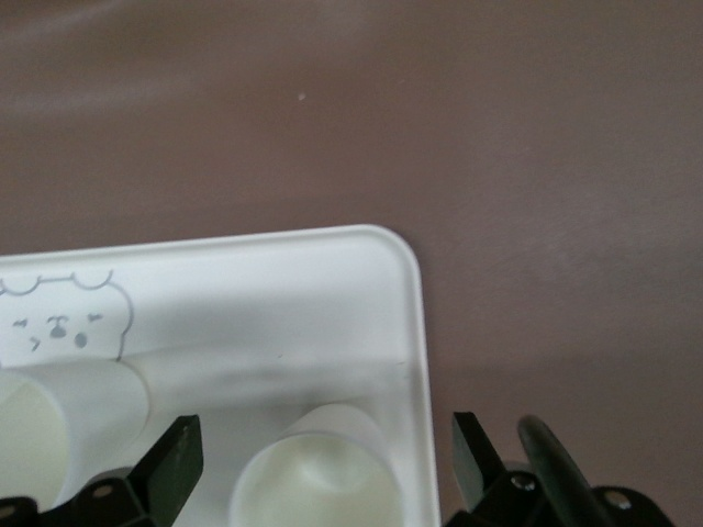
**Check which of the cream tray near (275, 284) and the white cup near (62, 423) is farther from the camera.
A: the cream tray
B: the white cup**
A

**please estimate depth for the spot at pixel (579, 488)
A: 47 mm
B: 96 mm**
B

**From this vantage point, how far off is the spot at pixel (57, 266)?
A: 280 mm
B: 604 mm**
A

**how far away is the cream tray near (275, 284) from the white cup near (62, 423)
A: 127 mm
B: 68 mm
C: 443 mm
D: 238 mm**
A

